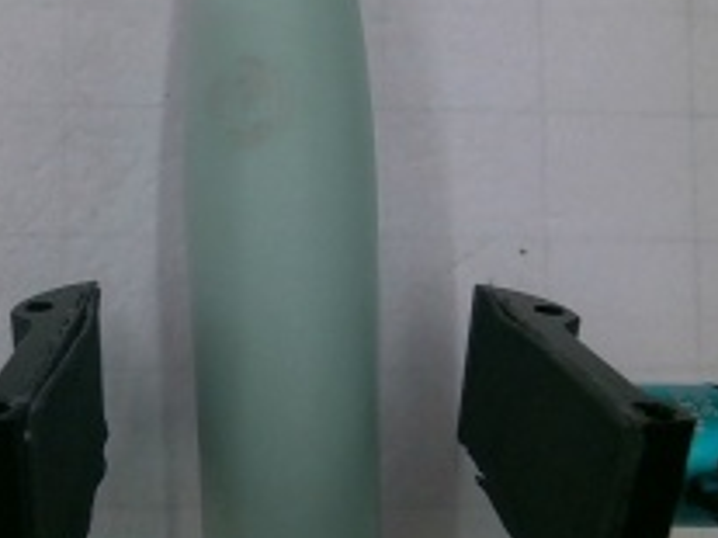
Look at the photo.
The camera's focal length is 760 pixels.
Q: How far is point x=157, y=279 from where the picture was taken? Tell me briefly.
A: It's roughly 4in from the lens.
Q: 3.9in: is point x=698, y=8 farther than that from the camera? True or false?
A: true
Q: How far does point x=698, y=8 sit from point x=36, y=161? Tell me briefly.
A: About 4in apart.
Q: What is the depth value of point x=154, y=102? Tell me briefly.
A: Roughly 4in from the viewpoint.
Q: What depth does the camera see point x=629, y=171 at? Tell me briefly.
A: Depth: 5in.
